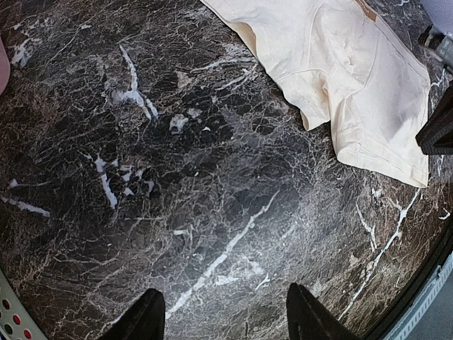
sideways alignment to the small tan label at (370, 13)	212 millimetres right
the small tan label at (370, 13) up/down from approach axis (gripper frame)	192 millimetres up
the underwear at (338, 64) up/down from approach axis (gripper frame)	102 millimetres up
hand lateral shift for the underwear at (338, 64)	124 millimetres right
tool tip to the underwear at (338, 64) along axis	190 millimetres
